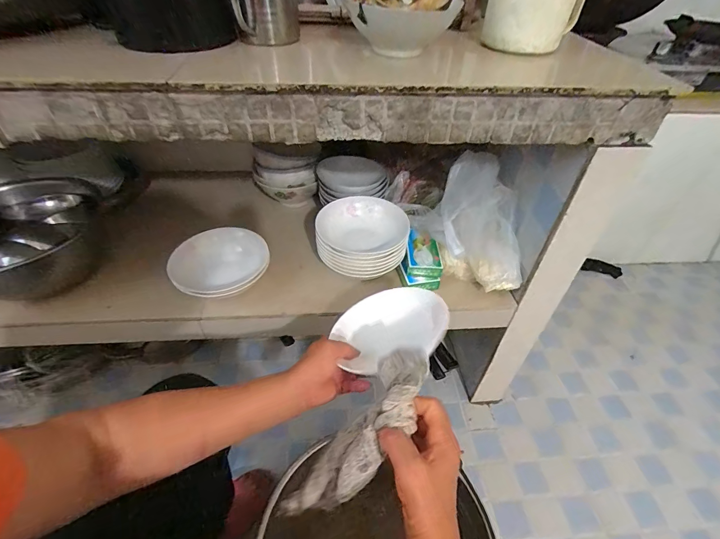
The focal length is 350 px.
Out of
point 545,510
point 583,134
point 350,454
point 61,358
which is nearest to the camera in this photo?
point 350,454

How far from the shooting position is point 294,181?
2.542 feet

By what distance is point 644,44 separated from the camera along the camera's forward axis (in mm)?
1217

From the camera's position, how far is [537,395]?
0.91 meters

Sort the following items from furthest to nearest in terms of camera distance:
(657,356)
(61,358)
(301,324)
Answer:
(657,356), (61,358), (301,324)

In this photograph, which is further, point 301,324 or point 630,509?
point 630,509

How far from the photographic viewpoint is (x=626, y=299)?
1.15 meters

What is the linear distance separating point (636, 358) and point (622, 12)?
3.130 feet

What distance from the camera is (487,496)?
75.8cm

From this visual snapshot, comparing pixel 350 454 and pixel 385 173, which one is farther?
pixel 385 173

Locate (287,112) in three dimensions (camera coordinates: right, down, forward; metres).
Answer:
(-0.083, -0.179, 0.397)

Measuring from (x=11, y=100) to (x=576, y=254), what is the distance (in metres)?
0.78

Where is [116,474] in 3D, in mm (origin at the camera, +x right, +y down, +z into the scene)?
(-229, 193, 327)

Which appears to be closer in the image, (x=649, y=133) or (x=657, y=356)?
(x=649, y=133)

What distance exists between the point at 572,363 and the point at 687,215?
27.98 inches

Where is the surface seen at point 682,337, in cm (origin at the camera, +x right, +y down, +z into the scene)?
(100.3, 21.3, 108.2)

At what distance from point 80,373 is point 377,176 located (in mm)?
863

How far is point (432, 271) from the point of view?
0.65 metres

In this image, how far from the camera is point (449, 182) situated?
0.64m

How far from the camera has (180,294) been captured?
2.116ft

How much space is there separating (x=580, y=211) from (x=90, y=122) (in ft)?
2.14

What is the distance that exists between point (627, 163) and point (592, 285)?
0.81 meters

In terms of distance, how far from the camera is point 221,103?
0.39m
